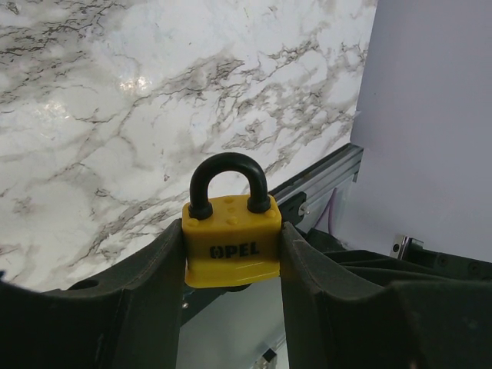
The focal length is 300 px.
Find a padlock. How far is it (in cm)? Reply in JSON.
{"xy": [231, 232], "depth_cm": 12.8}
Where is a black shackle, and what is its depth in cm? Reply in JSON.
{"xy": [227, 161], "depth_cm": 12.1}
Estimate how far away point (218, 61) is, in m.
0.312
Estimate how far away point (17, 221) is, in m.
0.240
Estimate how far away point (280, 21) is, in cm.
34.7
